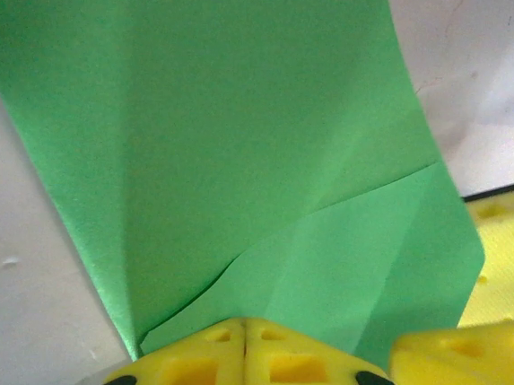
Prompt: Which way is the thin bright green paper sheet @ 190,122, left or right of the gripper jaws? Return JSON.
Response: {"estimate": "left"}

